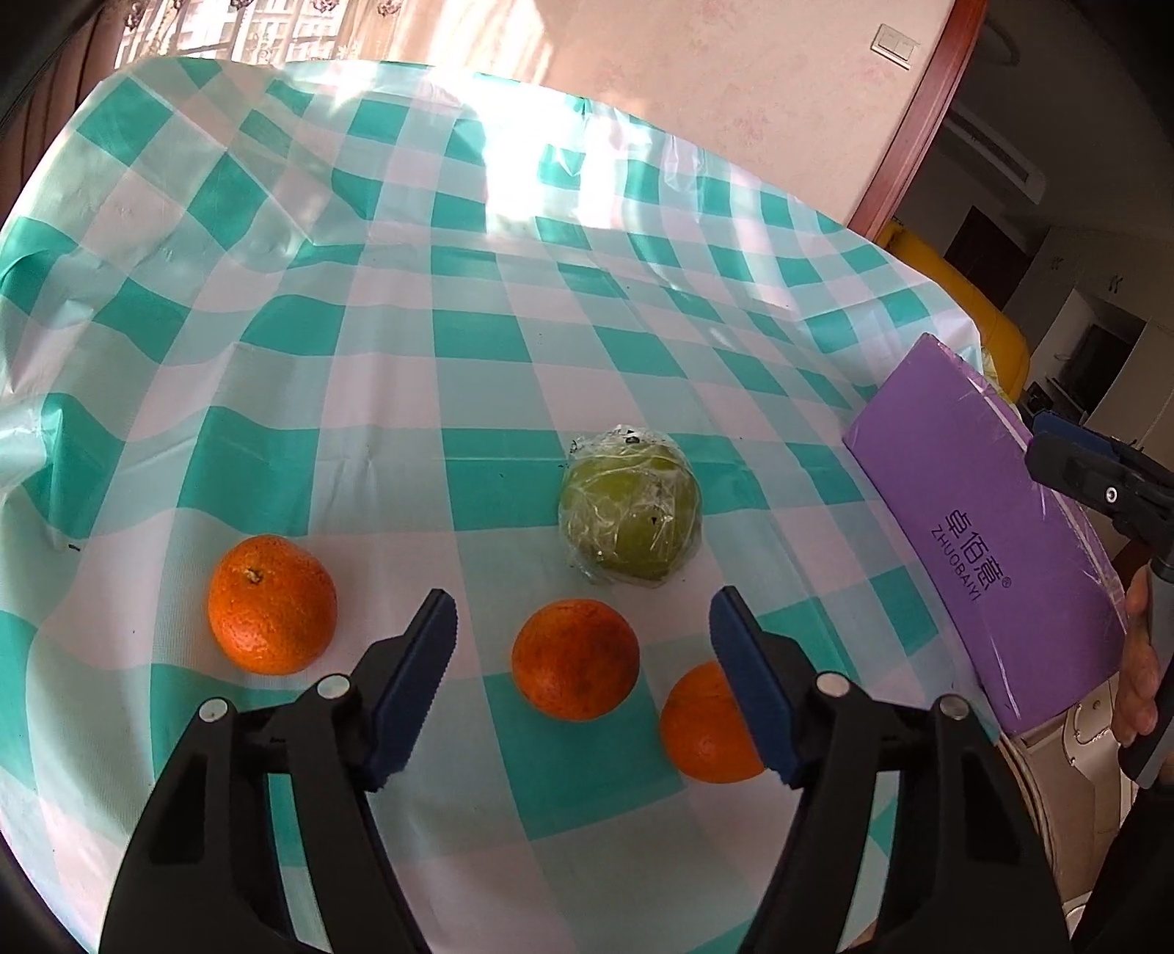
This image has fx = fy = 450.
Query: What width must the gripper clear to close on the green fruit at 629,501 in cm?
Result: Just about 5.6 centimetres.
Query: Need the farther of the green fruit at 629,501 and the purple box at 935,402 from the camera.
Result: It's the purple box.
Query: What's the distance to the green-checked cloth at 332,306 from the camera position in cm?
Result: Somewhere near 23.3 centimetres.
